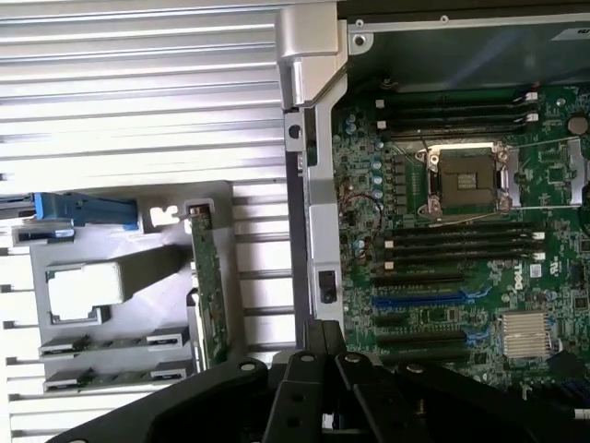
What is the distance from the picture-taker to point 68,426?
15.53 inches

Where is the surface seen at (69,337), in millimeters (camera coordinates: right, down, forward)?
(-236, 117, 377)

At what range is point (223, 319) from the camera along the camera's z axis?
0.361 metres

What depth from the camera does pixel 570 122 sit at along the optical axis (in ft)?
1.174

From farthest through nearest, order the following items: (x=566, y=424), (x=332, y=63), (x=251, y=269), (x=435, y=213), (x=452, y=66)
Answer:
(x=251, y=269), (x=435, y=213), (x=452, y=66), (x=332, y=63), (x=566, y=424)

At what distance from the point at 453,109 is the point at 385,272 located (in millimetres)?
177

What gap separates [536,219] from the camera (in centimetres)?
36.5

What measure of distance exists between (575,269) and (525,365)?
0.365ft

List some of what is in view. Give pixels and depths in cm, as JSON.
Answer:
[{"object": "ram", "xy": [110, 345], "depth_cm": 36.8}]

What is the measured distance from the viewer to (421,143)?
1.190 ft

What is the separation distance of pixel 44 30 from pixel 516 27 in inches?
17.44

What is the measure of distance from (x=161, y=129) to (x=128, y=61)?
0.265 feet

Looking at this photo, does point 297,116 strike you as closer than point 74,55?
Yes

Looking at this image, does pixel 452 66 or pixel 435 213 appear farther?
pixel 435 213

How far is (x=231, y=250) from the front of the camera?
384 mm

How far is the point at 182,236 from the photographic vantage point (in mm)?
378

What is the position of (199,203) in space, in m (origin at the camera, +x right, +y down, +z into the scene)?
(-0.089, -0.021, 0.341)

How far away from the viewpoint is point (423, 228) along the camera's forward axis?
14.31 inches
